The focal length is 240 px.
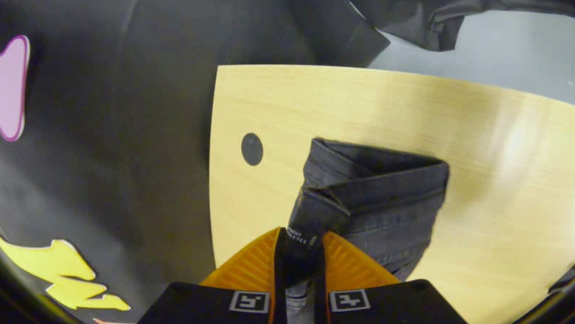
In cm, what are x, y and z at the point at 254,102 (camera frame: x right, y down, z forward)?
(-5.2, -10.5, 34.7)

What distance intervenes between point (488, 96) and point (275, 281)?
0.219 meters

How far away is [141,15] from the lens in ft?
0.811

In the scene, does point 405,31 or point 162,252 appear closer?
point 162,252

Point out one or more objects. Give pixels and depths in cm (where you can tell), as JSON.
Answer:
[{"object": "table", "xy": [517, 156]}, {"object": "waistband", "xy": [302, 235], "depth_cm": 12.3}, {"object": "black cloth wall", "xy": [123, 84], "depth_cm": 28.6}, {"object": "jeans", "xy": [385, 192]}]

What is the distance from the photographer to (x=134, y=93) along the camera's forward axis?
307 millimetres

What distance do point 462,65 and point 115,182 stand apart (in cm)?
109.9

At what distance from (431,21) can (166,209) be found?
3.521 ft

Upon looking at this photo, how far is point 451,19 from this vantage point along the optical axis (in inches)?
21.73

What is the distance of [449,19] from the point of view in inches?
21.96

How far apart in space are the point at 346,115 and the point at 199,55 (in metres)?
0.309

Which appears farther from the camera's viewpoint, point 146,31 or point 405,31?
point 405,31

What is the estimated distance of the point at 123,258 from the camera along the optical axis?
0.343m

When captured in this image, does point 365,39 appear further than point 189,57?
Yes

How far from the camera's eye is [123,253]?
343 mm

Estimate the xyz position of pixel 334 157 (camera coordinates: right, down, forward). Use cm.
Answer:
(5.2, -0.5, 25.2)

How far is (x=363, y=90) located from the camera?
0.222 m

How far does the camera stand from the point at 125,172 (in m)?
0.330
